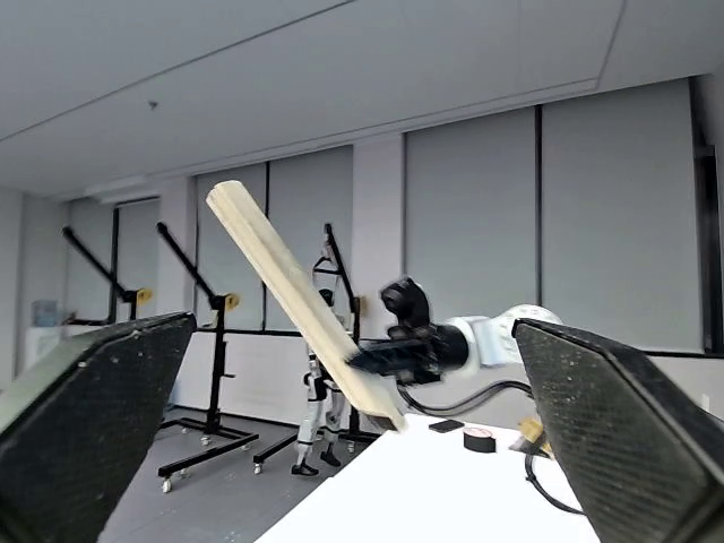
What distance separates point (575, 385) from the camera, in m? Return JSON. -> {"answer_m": 0.070}
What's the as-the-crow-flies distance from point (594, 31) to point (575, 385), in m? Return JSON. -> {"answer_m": 2.295}
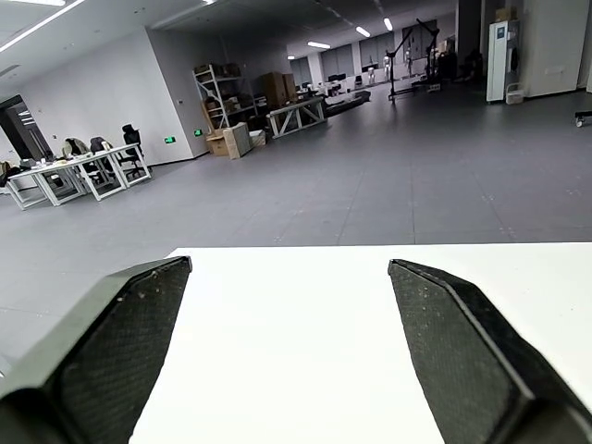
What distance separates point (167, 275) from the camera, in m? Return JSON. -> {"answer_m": 0.083}
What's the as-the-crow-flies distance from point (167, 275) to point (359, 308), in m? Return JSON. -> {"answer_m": 0.305}
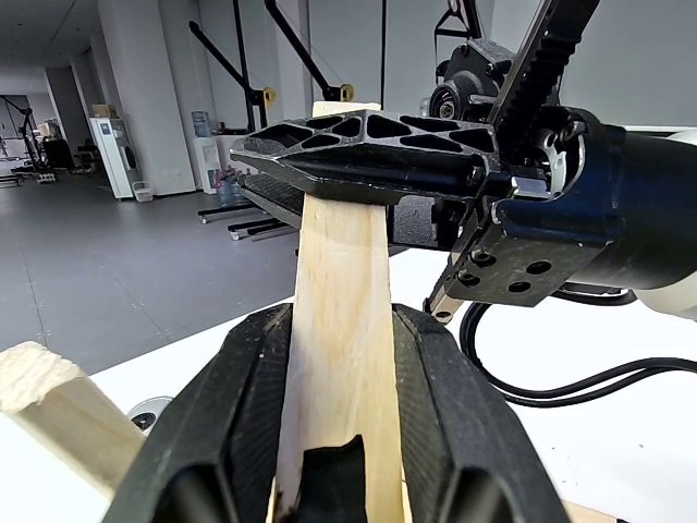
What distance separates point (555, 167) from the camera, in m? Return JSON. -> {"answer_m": 0.103}
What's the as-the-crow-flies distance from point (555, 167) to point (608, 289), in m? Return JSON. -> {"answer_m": 0.060}
